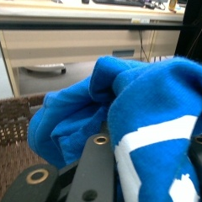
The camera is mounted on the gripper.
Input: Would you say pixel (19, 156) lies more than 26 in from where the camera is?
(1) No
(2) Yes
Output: (1) No
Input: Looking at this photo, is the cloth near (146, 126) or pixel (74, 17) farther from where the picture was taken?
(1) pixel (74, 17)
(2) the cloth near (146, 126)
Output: (1) pixel (74, 17)
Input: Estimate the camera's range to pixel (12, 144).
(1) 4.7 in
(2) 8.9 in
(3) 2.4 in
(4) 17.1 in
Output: (4) 17.1 in
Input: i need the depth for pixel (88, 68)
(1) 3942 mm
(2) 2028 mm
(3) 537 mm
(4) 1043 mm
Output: (2) 2028 mm
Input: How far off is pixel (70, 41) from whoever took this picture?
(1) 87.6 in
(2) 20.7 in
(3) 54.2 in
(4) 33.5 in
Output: (3) 54.2 in
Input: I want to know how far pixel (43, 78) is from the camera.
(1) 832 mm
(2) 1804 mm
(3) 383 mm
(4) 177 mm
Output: (2) 1804 mm
